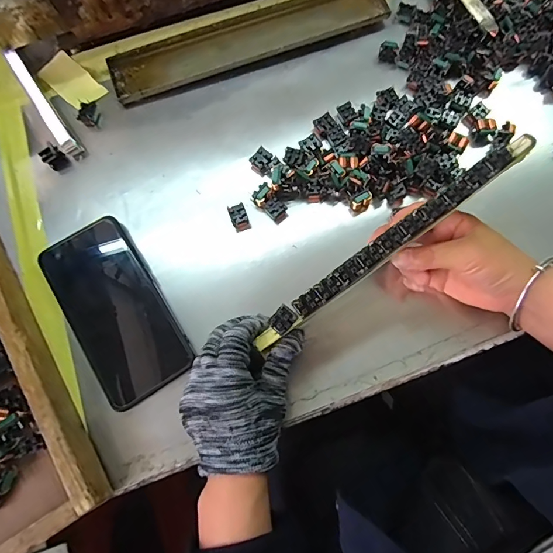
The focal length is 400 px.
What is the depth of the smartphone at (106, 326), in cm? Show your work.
Edges: (71, 234), (157, 391)
Physical span across the view ~ 15.6 cm
Apparent span = sqrt((157 - 71)**2 + (391 - 234)**2) = 179 px
Distance from the camera = focal length * physical span / apparent span = 400 * 15.6 / 179 = 34.9 cm
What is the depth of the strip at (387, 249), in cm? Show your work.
Edges: (253, 343), (532, 137)
Physical span across the view ~ 26.2 cm
Apparent span = sqrt((532 - 253)**2 + (343 - 137)**2) = 347 px
Distance from the camera = focal length * physical span / apparent span = 400 * 26.2 / 347 = 30.2 cm
